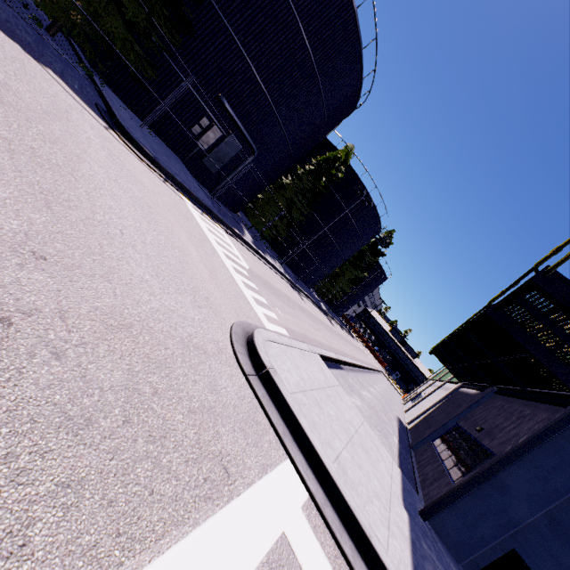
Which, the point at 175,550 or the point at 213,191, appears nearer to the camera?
the point at 175,550

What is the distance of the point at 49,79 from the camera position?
691 cm

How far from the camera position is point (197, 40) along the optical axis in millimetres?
13289

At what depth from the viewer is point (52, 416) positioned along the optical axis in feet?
6.25

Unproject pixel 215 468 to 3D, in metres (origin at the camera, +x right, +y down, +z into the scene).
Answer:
(-0.68, 1.80, 2.79)

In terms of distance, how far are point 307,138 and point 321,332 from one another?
13.6 meters

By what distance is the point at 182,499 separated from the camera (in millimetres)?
2275

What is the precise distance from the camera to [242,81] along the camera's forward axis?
14.7 metres

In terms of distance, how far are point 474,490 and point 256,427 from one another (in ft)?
20.9

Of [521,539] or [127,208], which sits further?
[521,539]

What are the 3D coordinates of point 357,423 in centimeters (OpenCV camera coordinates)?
(200, 381, 784)

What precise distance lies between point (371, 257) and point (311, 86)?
1334 inches

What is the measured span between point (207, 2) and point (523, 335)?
58.6ft

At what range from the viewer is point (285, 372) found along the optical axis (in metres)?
5.67

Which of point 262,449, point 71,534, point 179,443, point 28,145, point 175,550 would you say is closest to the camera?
point 71,534

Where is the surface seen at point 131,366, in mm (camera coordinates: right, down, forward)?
(-1503, 797, 2789)

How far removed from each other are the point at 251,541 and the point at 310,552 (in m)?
1.00

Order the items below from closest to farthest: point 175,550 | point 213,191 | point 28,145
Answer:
1. point 175,550
2. point 28,145
3. point 213,191

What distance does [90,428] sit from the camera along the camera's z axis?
206cm

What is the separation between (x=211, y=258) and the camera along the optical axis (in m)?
8.03

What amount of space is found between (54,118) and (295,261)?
2836 cm

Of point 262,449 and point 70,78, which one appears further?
point 70,78

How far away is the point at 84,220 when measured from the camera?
389 centimetres
